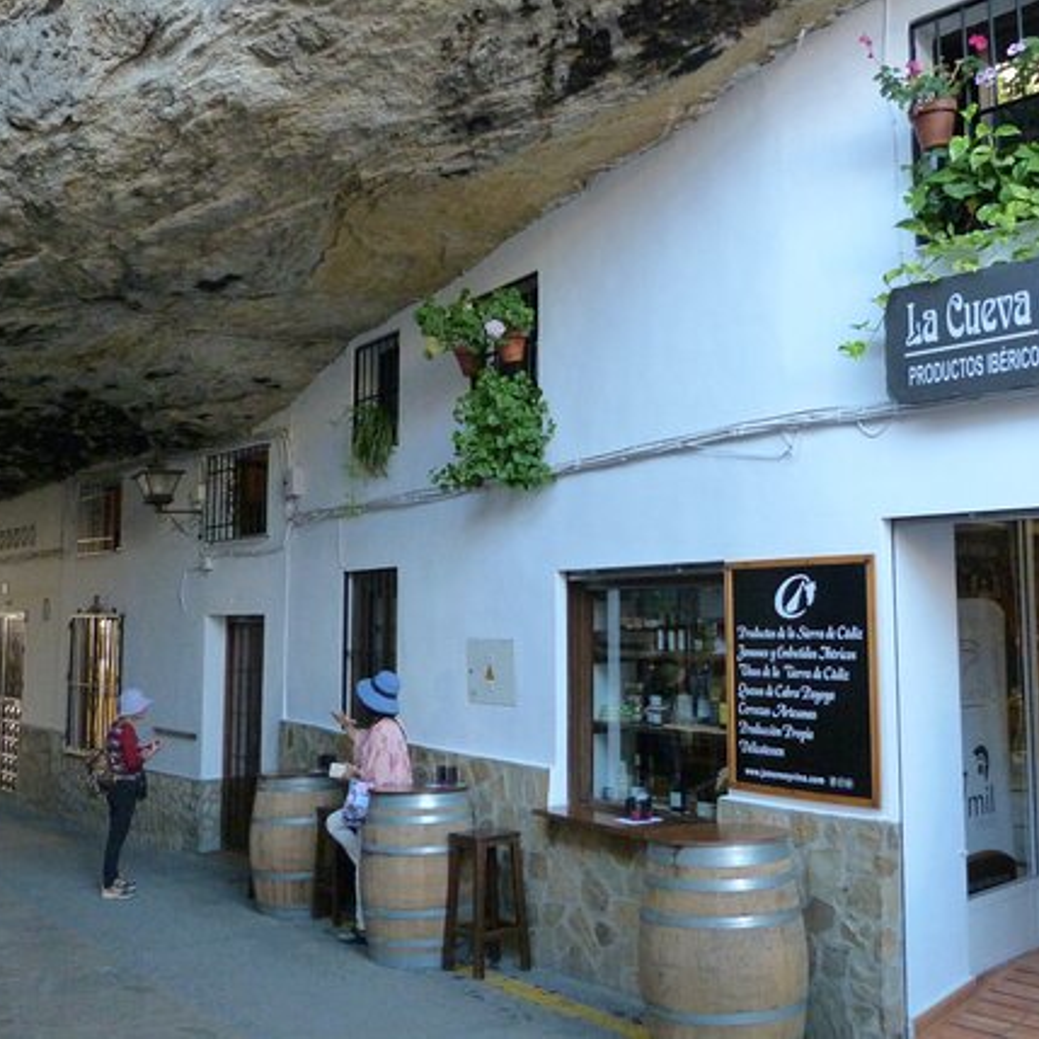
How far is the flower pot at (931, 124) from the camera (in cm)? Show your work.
Opposite edges: (934, 99), (934, 149)
Real span ~ 20.4 cm
Apparent span = 149 - 99 = 50 px
Focal length ~ 1250 px
Distance = focal length * real span / apparent span = 1250 * 20.4 / 50 = 510.0 cm
